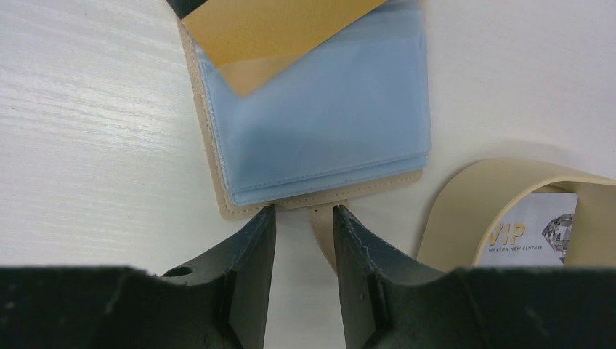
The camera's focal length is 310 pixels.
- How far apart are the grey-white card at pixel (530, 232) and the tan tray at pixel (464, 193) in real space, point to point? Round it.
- 6 cm
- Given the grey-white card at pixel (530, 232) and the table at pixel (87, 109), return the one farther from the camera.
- The grey-white card
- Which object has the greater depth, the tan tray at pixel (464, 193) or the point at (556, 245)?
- The point at (556, 245)
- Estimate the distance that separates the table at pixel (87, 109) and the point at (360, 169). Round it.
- 11 cm
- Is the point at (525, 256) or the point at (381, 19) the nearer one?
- The point at (381, 19)
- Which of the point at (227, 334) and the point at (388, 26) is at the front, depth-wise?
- The point at (227, 334)
